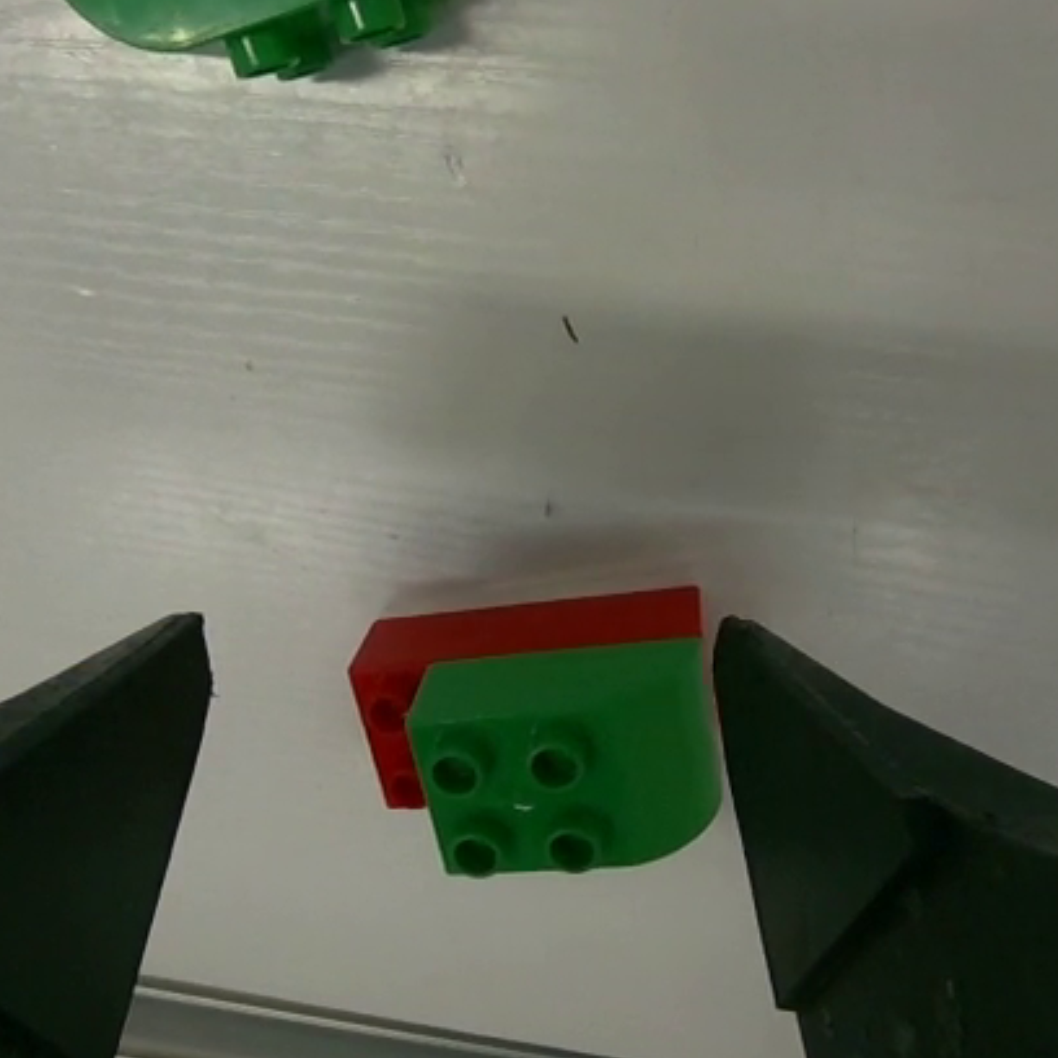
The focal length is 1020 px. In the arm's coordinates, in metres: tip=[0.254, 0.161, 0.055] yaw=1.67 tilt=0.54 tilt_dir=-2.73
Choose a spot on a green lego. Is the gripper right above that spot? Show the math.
Green lego: pixel (569, 758)
Spot straight below the gripper: (510, 533)
Offset right in the picture ≈ 0.016 m
Offset up in the picture ≈ -0.021 m
Picture right, in the arm's axes = (cos(yaw), sin(yaw)) = (cos(1.67), sin(1.67)) = (-0.099, 0.995)
Picture up, in the arm's axes = (-sin(yaw), cos(yaw)) = (-0.995, -0.099)
Move = offset right * picture right + offset up * picture up = 0.016 * (-0.099, 0.995) + (-0.021) * (-0.995, -0.099) = (0.019, 0.018) m
New position = tip + move = (0.254, 0.161) + (0.019, 0.018) = (0.273, 0.179) m
Distance to move = sqrt(0.019^2 + 0.018^2) = 0.026 m
Lined up (within 0.02 m)? 0.026 >= 0.02, so no
